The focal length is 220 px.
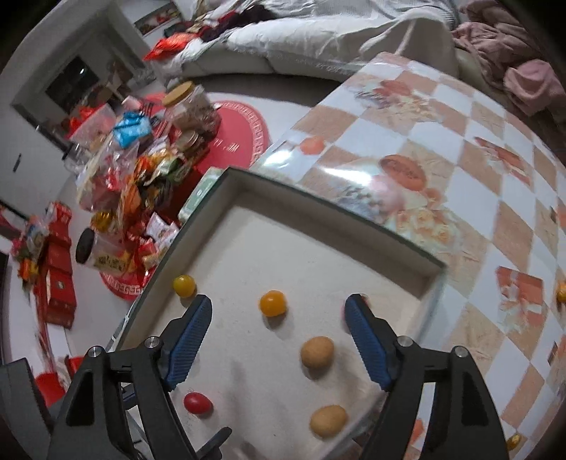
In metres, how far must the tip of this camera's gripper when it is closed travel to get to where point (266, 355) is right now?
0.063

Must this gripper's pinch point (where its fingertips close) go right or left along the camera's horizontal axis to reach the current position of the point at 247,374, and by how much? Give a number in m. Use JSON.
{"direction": "left", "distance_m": 0.026}

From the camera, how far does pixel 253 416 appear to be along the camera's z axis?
0.140m

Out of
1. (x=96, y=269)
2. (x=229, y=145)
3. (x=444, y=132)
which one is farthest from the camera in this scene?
(x=229, y=145)

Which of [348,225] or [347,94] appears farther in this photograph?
[347,94]

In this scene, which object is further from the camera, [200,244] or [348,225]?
[200,244]

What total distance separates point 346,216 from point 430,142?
0.161 metres

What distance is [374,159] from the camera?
0.654ft

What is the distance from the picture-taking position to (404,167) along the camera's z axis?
7.34 inches

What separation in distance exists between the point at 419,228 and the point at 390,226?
1.14 inches

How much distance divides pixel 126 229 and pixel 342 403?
0.582 metres

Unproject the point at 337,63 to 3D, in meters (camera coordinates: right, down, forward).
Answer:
(0.268, -0.803, 0.709)

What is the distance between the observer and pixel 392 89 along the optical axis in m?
0.232

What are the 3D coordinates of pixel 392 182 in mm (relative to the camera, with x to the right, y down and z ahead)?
(112, -57, 185)

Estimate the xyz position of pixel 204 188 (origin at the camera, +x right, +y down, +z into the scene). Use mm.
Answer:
(-156, -114, 440)

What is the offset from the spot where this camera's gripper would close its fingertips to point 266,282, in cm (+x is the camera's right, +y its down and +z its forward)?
(-1.1, -0.2, 5.4)

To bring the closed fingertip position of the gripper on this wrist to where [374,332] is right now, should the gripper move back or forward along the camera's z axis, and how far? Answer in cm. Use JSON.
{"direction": "back", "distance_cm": 5.0}

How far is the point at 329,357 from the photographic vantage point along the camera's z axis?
13.0 centimetres

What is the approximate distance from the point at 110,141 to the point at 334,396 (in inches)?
31.42

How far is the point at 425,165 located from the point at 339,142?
0.099m

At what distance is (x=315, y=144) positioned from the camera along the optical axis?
0.745ft

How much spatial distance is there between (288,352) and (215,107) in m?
0.825

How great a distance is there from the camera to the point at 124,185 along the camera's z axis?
18.53 inches

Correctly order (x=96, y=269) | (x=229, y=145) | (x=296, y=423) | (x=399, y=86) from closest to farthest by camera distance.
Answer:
1. (x=296, y=423)
2. (x=399, y=86)
3. (x=96, y=269)
4. (x=229, y=145)

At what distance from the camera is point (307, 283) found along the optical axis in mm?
173

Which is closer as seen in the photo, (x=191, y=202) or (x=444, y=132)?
(x=444, y=132)

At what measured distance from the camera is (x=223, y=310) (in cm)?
18.4
